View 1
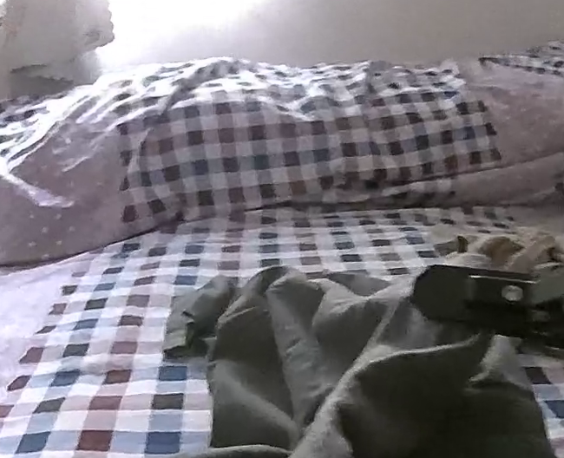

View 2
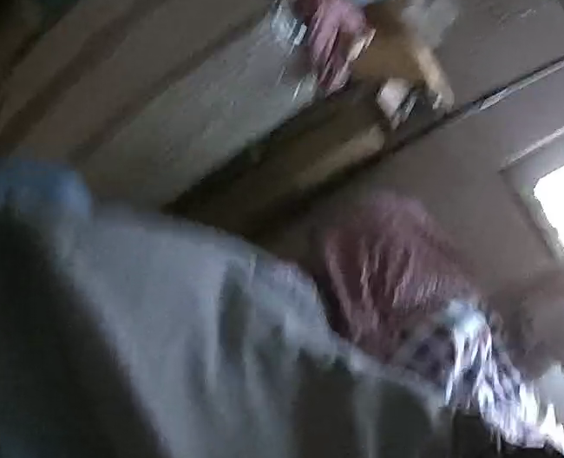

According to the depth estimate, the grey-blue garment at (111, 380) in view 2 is 0.190 metres from the camera.
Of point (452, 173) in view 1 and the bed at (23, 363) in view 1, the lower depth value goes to the bed at (23, 363) in view 1.
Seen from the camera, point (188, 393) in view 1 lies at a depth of 0.396 metres.
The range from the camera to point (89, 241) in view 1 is 0.769 metres.
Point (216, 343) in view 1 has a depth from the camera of 0.381 metres.
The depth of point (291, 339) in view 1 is 0.352 metres.
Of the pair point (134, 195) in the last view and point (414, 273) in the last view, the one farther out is point (134, 195) in the last view.
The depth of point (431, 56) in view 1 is 1.375 metres.
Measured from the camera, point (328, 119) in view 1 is 0.882 metres away.
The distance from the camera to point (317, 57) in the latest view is 0.975 metres.
